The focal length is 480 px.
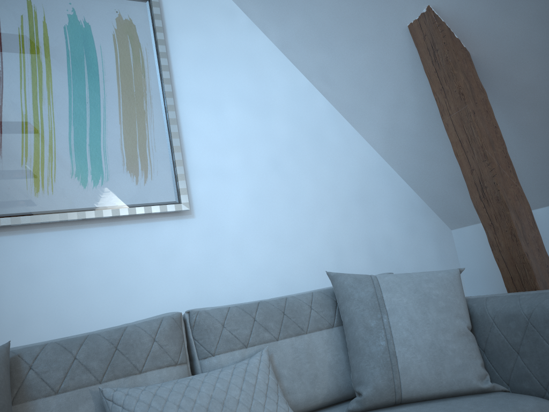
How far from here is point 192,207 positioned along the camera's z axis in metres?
2.35

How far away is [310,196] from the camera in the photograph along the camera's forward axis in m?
2.67

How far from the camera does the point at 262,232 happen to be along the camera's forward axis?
2.49 meters

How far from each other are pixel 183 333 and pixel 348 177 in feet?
5.07

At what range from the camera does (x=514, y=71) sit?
2.08 m

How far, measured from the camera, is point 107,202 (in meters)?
2.14

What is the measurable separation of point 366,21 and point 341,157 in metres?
0.79

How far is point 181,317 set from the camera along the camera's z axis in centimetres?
161

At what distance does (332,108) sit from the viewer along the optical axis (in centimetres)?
289

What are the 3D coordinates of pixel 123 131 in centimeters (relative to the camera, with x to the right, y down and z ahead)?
(-72, -35, 225)

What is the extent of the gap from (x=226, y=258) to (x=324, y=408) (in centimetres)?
92

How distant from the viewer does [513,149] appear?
2.38m

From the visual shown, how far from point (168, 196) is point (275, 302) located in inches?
32.5

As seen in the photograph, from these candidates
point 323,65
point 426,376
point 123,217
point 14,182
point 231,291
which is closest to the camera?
point 426,376

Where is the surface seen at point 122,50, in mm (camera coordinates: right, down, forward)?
(-749, -768, 2344)

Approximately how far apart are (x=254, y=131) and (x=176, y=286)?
0.94 m

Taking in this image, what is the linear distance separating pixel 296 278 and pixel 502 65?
140 centimetres

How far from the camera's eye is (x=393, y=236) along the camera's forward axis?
2861 millimetres

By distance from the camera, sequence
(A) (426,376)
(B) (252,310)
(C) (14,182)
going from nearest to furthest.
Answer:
(A) (426,376) < (B) (252,310) < (C) (14,182)

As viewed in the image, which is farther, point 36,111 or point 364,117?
point 364,117

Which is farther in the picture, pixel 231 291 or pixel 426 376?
pixel 231 291

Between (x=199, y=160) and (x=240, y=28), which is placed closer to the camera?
(x=199, y=160)

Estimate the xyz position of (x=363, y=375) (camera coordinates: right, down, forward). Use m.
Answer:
(0.29, 0.56, 1.56)
